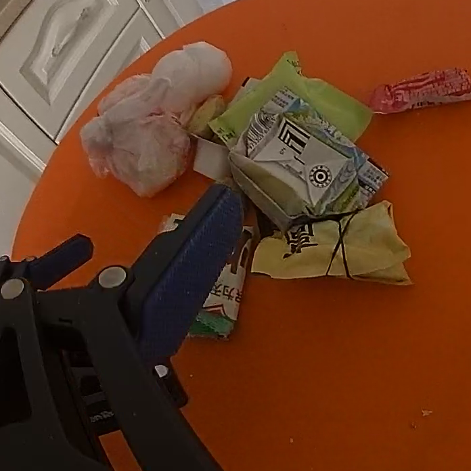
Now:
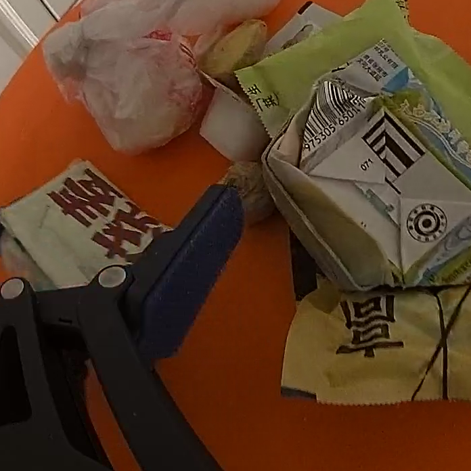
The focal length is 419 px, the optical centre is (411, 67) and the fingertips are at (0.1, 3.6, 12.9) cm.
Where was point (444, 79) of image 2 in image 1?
[323, 101]
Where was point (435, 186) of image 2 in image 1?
[322, 156]
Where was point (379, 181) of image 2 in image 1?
[291, 158]
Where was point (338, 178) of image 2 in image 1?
[268, 160]
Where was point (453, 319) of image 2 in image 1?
[346, 228]
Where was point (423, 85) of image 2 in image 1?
[310, 105]
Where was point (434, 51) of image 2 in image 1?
[316, 87]
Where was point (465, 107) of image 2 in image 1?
[340, 114]
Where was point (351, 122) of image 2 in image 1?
[271, 130]
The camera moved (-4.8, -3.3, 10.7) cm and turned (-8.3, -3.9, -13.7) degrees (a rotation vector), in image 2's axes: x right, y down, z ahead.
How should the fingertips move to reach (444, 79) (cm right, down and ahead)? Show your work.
In image 1: (323, 101)
Lens distortion: small
Corrected for the turn = (323, 101) rotated by (8.3, 3.9, 13.7) degrees = (354, 22)
Disparity in x = 354 - 444 = -90 px
Pixels from centre = 354 - 411 = -57 px
Depth = (focal length * move right - pixels from centre * move ahead) / disparity = (419 * (-4.8) - (-57) * 10.7) / (-90) = (-2011.2 - (-609.9)) / (-90) = -1401.3 / (-90) = 15.6 cm
Right of the camera = (x - centre x) * depth / focal length = (444 - 411) * 15.6 / 419 = 1.2 cm
Down from the camera = (y - centre y) * depth / focal length = (79 - 67) * 15.6 / 419 = 0.4 cm
From the fingertips = (right, down, depth) - fingertips = (1.2, 0.4, 15.6) - (0.1, 3.6, 12.9) = (1.1, -3.2, 2.7) cm
Between the fingers? no
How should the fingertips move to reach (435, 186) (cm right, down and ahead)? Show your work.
In image 1: (322, 156)
Lens distortion: small
Corrected for the turn = (322, 156) rotated by (8.3, 3.9, 13.7) degrees = (342, 74)
Disparity in y = 74 - 186 = -112 px
Pixels from centre = 74 - 67 = 7 px
Depth = (focal length * move down - pixels from centre * move ahead) / disparity = (419 * (-3.3) - 7 * 10.7) / (-112) = (-1382.7 - 74.9) / (-112) = -1457.6 / (-112) = 13.0 cm
Right of the camera ~ 0.8 cm
Down from the camera ~ 3.8 cm
From the fingertips = (right, down, depth) - fingertips = (0.8, 3.8, 13.0) - (0.1, 3.6, 12.9) = (0.7, 0.2, 0.1) cm
Between the fingers? yes
